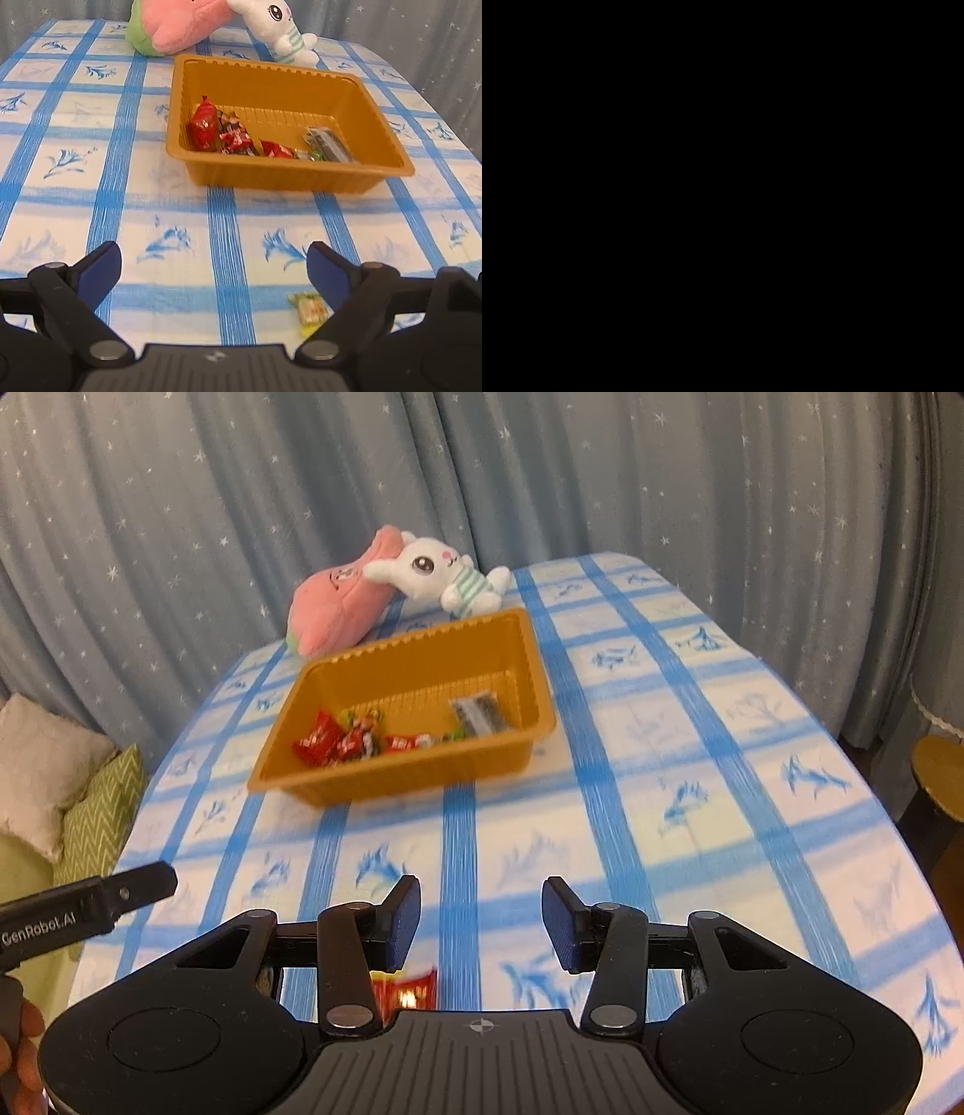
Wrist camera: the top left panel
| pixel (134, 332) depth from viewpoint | 26.0 centimetres |
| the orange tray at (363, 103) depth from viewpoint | 46.7 centimetres |
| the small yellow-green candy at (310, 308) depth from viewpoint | 29.2 centimetres |
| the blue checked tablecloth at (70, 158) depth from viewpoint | 38.0 centimetres |
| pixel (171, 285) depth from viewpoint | 29.8 centimetres |
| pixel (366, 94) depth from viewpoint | 47.4 centimetres |
